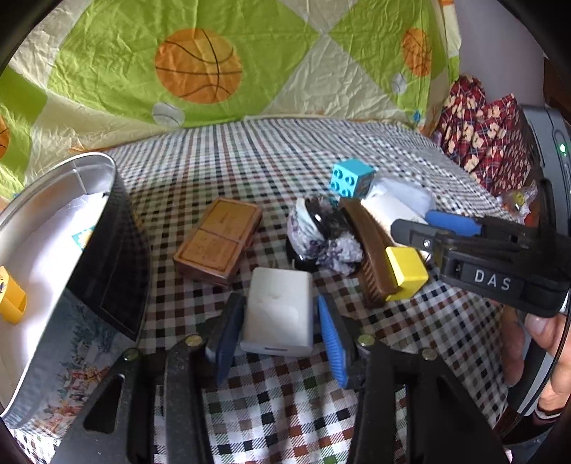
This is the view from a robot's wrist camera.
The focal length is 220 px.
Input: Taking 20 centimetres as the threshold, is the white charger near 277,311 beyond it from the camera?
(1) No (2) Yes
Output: 1
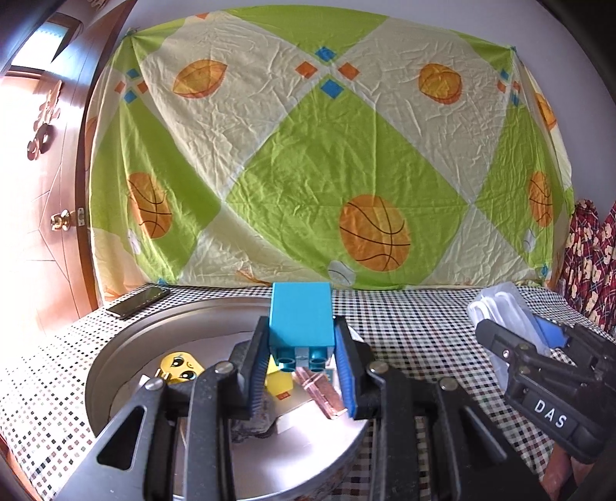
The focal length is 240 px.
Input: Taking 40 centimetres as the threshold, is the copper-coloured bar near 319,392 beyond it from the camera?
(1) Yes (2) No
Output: 2
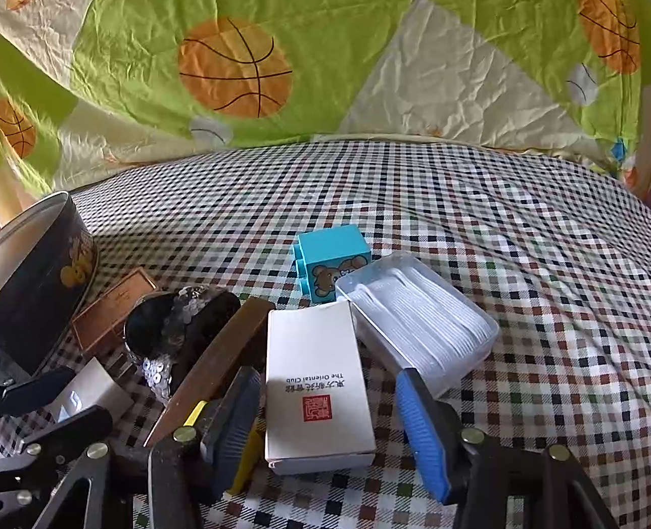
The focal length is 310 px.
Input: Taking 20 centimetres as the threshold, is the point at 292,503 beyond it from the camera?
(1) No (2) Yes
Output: 1
